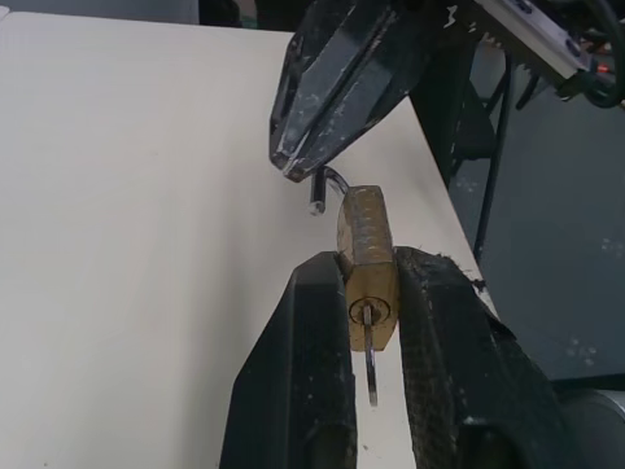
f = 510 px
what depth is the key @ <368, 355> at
10.5 centimetres
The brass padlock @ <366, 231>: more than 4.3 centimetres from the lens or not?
yes
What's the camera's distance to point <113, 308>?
24.5 centimetres
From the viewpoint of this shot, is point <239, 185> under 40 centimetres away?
yes
